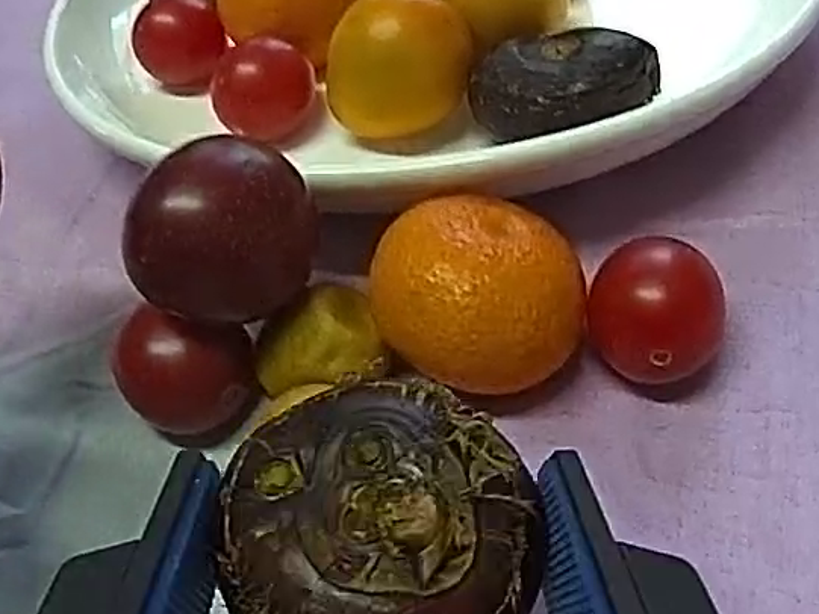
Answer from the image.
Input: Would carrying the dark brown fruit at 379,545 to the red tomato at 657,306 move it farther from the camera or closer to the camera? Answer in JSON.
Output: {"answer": "farther"}
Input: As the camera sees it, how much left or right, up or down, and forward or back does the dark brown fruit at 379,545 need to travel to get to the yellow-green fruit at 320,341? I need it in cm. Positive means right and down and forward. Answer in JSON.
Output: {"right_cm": -1.2, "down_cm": -1.4, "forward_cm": 8.6}
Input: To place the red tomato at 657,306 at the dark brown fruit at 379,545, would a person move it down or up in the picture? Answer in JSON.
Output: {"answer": "down"}
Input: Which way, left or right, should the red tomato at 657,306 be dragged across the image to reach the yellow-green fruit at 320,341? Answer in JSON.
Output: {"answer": "left"}
